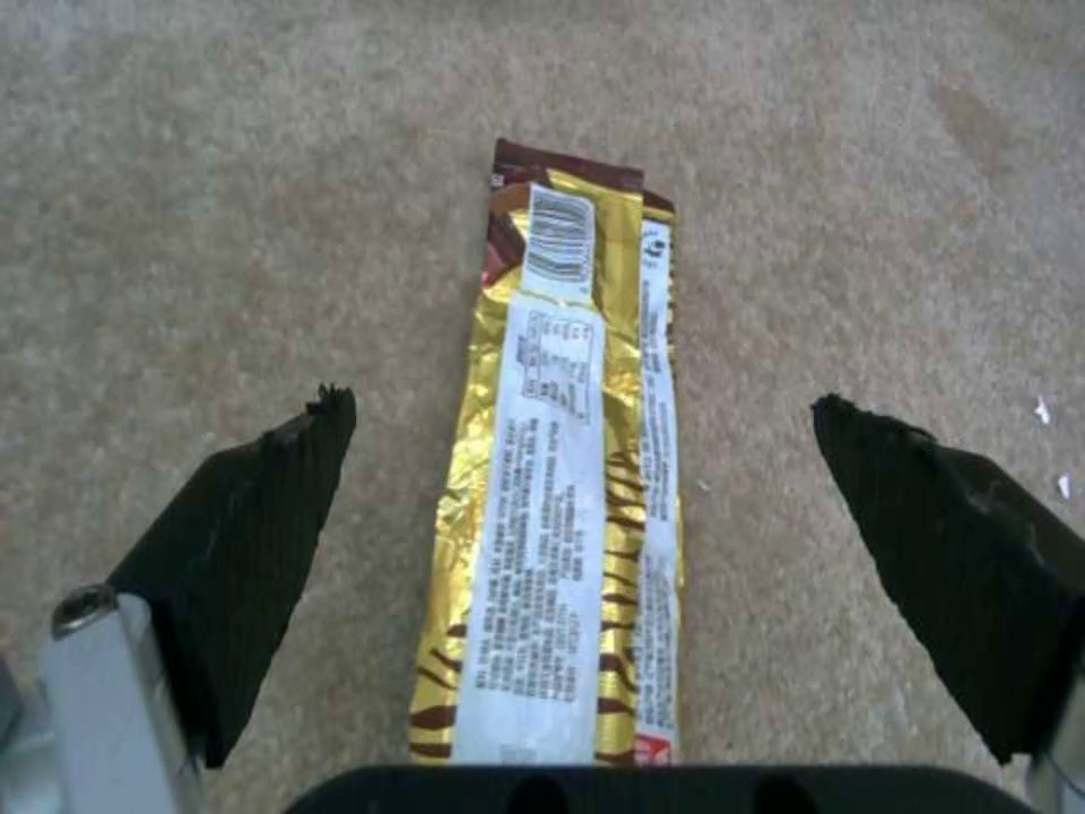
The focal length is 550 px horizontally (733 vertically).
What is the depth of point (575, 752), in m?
0.133
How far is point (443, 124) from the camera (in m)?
0.232
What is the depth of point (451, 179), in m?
0.220
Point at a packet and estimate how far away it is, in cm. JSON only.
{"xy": [526, 651], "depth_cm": 14.1}
